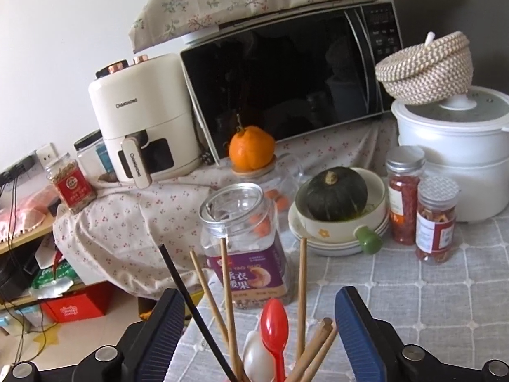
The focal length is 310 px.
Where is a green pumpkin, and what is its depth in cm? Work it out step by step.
Pixel: (336, 195)
Endpoints: (305, 194), (367, 194)
Span in the image = 367 − 305 = 62 px
Actual span ≈ 9.9 cm
Distance = focal length × actual span / span in the image = 310 × 9.9 / 62 = 49.5 cm
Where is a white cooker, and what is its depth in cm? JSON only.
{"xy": [466, 136], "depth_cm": 34.7}
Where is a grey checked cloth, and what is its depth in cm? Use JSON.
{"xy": [507, 300], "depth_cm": 29.7}
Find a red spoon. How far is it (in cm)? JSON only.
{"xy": [274, 324], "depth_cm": 22.4}
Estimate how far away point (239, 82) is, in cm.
56.6
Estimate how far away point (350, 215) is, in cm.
44.7
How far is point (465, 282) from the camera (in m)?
0.353
